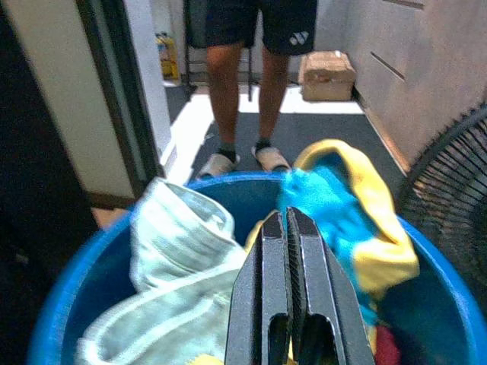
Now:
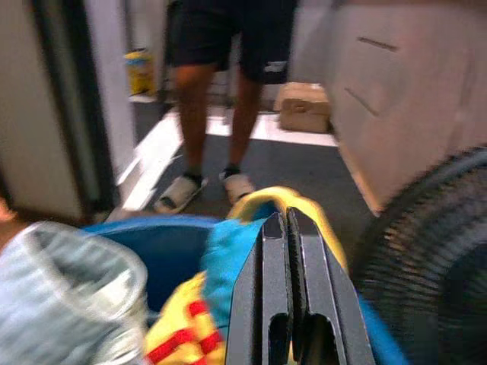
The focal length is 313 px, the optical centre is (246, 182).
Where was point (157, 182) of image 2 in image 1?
[194, 162]
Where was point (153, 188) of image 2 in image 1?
[191, 168]
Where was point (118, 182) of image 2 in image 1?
[161, 163]
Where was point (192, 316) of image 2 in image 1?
hidden
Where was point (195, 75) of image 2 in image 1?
[224, 54]
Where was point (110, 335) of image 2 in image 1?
[228, 249]
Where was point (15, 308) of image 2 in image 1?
[170, 228]
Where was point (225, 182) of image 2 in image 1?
[258, 156]
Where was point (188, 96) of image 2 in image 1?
[220, 75]
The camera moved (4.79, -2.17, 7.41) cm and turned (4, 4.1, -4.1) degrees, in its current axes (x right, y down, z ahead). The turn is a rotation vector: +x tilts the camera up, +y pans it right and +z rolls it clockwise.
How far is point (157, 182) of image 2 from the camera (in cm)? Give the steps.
Same point in image 1: (194, 162)
Lens distortion: small
Without the rotation = (194, 162) rotated by (-4, -4.1, 4.1) degrees = (172, 179)
Disparity in x = 172 - 157 = 15 px
Pixels from centre = 172 - 246 = -74 px
Depth = (focal length * move right - pixels from centre * move ahead) / disparity = (313 * 4.79 - (-74) * 7.41) / 15 = (1499.27 - (-548.34)) / 15 = 2047.61 / 15 = 136.5 cm
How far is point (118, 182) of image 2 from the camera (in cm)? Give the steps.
Same point in image 1: (161, 163)
Lens distortion: small
Without the rotation = (161, 163) rotated by (-4, -4.1, 4.1) degrees = (138, 178)
Disparity in x = 138 - 118 = 20 px
Pixels from centre = 138 - 246 = -108 px
Depth = (focal length * move right - pixels from centre * move ahead) / disparity = (313 * 4.79 - (-108) * 7.41) / 20 = (1499.27 - (-800.28)) / 20 = 2299.55 / 20 = 115.0 cm
